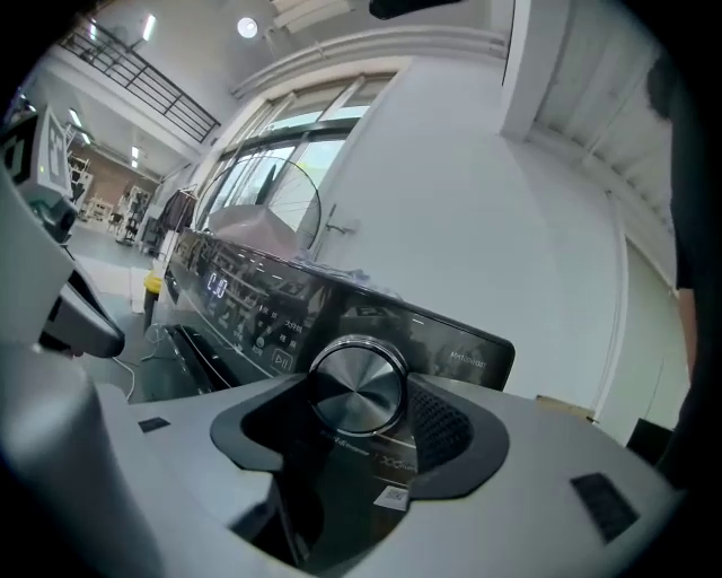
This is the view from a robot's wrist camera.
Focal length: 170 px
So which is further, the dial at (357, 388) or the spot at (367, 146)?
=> The spot at (367, 146) is further.
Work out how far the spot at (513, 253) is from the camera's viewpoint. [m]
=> That's 0.711 m.
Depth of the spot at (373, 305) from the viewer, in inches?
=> About 4.2 in.
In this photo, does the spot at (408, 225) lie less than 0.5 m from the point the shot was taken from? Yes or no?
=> No.
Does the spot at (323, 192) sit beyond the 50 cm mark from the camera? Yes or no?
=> Yes.
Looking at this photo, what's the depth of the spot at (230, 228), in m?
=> About 0.255 m from the camera.
